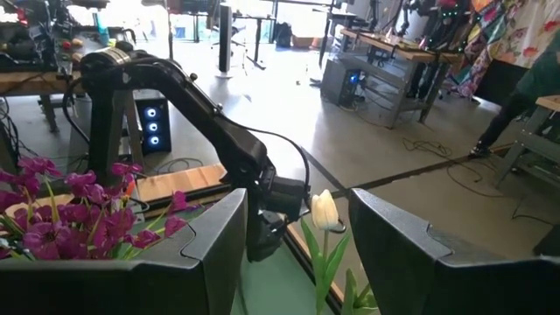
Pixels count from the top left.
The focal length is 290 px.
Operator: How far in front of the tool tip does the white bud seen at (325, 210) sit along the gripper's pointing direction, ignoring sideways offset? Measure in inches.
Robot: 8.1 inches along the approach axis.
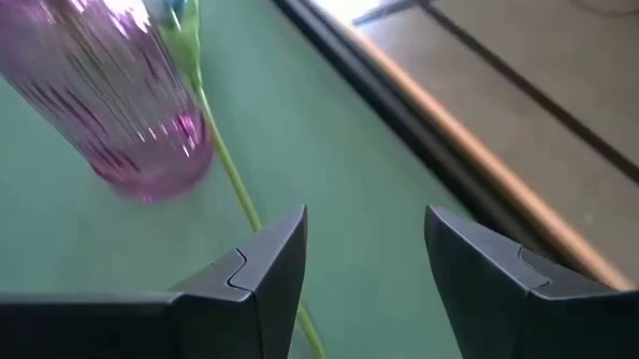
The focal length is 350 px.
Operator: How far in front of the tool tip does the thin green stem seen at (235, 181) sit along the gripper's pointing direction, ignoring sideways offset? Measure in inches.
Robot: 3.6 inches along the approach axis.
